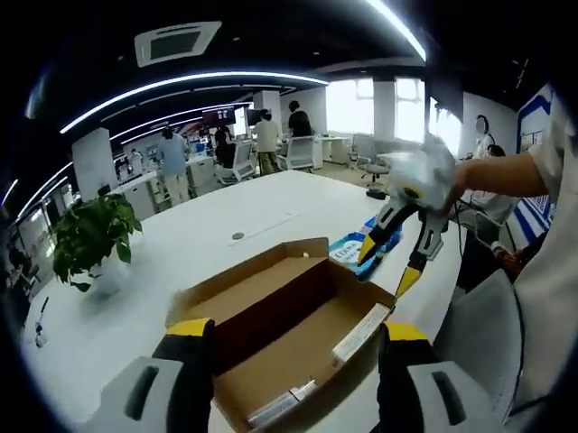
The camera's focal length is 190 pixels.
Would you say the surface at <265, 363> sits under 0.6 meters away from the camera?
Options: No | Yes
Yes
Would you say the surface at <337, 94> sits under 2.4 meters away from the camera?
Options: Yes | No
No
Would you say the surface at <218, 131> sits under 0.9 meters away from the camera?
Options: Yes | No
No
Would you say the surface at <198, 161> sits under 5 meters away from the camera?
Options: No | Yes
Yes
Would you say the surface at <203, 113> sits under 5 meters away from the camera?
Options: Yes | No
Yes
